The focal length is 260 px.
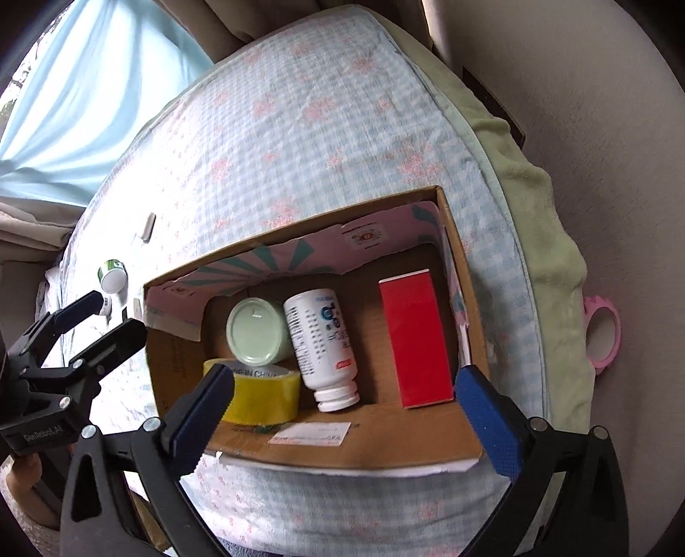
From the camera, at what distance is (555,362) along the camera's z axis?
0.189 m

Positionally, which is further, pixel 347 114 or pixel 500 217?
pixel 347 114

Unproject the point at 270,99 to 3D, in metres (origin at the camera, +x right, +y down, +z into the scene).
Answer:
(-0.115, -0.309, 0.326)

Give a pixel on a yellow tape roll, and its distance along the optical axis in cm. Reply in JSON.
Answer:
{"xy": [261, 394], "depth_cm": 20.6}

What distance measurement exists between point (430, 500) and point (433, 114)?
16.78 inches

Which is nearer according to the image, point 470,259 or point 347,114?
point 470,259

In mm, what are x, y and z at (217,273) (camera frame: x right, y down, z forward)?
(-122, -18, 236)

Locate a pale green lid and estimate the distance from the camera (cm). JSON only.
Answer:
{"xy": [257, 330], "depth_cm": 24.7}

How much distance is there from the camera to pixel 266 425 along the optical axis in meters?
0.221

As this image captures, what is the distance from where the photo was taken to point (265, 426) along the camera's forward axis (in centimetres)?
22.1

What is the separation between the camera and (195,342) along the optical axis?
295 mm

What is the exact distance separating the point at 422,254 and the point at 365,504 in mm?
275

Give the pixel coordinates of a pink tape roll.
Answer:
[604,336]

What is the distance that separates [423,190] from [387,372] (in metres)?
0.164

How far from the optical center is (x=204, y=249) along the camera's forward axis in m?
0.337

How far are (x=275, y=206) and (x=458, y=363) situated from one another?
0.864 ft

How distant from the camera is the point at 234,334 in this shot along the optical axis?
255 millimetres

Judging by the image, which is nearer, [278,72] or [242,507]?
[242,507]

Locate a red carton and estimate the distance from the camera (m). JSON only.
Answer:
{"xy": [415, 339], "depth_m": 0.194}

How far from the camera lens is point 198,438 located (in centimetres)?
7.3

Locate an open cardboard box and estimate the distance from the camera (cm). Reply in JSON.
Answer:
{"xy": [300, 229], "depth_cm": 17.7}

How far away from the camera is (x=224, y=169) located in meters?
0.338

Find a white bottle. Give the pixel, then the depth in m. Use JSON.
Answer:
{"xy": [321, 343], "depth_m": 0.220}
